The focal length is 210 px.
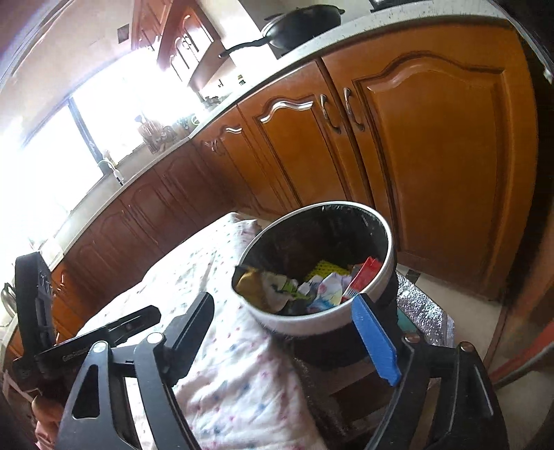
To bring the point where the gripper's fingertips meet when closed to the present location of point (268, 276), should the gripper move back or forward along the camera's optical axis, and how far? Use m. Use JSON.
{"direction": "forward", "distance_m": 0.100}

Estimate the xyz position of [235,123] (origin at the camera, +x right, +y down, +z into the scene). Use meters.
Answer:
(-0.199, -0.496, 0.820)

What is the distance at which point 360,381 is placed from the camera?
0.291m

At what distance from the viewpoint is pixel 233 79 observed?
1.393m

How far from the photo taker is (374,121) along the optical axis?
39.6 centimetres

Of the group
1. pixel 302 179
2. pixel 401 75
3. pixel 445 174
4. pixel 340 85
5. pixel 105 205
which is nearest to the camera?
pixel 401 75

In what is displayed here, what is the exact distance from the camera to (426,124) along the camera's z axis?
30.2cm

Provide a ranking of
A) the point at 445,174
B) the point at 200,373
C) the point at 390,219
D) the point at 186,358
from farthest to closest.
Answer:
the point at 390,219
the point at 445,174
the point at 200,373
the point at 186,358

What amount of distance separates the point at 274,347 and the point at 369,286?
12.0 centimetres

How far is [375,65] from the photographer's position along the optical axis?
284 mm

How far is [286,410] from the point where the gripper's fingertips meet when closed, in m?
0.119

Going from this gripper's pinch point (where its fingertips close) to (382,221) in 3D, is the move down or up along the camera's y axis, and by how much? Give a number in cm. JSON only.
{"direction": "up", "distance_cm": 5.6}

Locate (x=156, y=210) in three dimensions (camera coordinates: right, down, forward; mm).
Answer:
(-943, -204, 1409)

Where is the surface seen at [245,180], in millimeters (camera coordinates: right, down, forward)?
(-211, -331, 1205)

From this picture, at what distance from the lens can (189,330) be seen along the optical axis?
0.265 ft

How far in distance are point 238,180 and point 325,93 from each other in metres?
0.929

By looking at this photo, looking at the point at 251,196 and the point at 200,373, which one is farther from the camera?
the point at 251,196

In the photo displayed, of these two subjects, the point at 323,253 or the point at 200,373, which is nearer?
the point at 200,373

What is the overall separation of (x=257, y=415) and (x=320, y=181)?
2.237ft

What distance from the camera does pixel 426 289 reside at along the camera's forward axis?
1.925ft

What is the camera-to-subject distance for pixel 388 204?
54.0 cm

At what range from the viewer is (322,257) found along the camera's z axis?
365 millimetres

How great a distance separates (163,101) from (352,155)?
2160mm

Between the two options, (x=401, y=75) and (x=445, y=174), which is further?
(x=445, y=174)

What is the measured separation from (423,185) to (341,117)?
25.5cm

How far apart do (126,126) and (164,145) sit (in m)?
0.552

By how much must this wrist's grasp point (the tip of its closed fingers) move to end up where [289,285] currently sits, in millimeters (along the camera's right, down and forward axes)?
(10, 25, 140)
